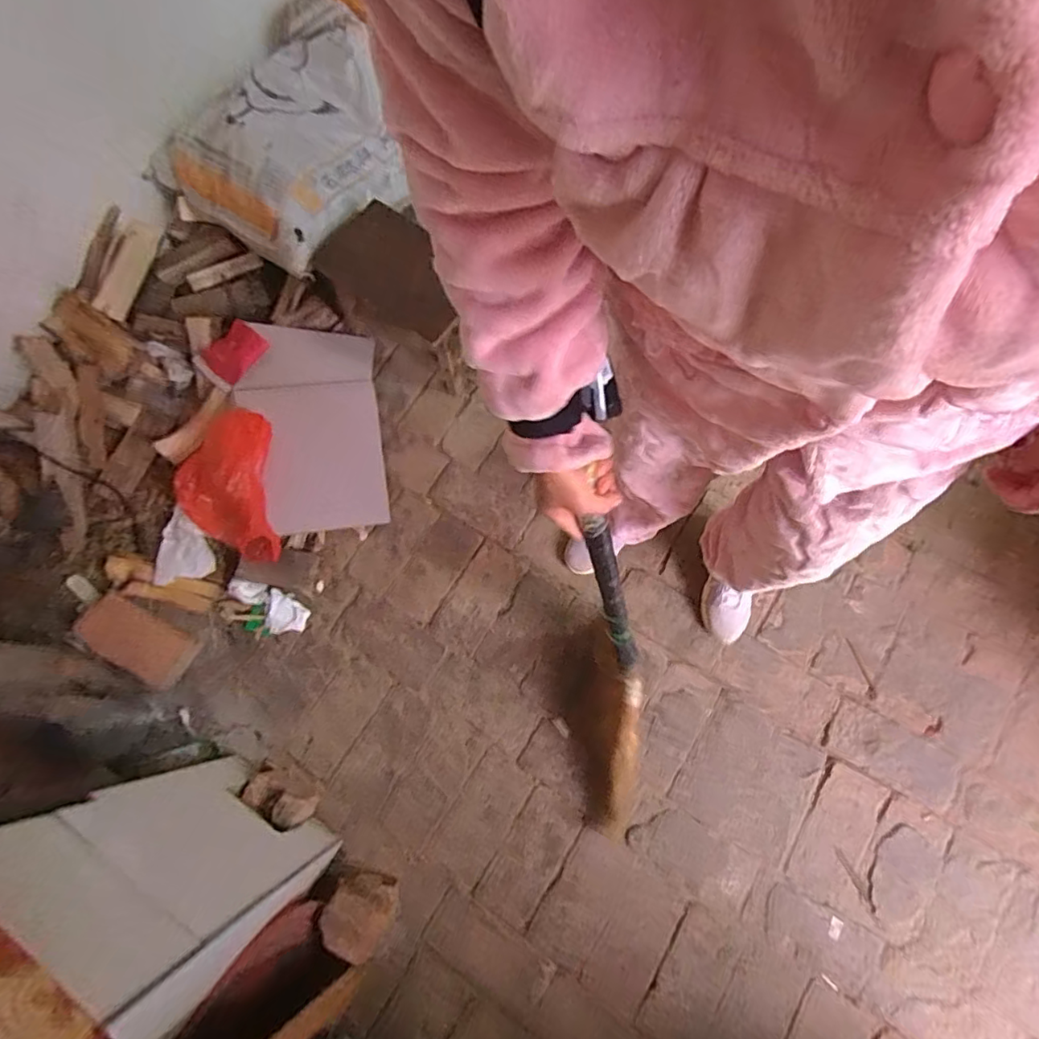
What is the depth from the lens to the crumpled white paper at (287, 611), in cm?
120.5
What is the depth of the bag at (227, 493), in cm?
116.8
